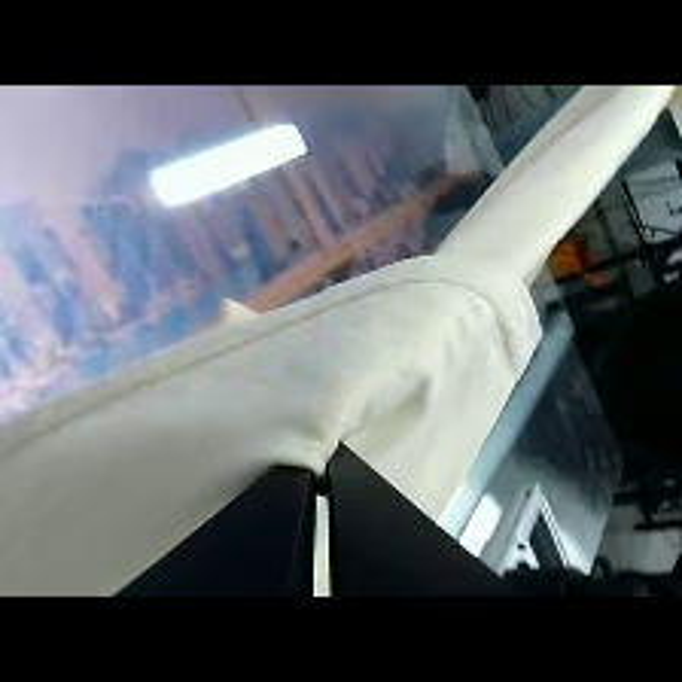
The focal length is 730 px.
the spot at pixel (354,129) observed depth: 0.803m
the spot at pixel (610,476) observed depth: 1.128m
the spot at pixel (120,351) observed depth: 0.498m
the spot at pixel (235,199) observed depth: 0.630m
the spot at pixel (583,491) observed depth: 1.033m
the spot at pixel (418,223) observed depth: 0.863m
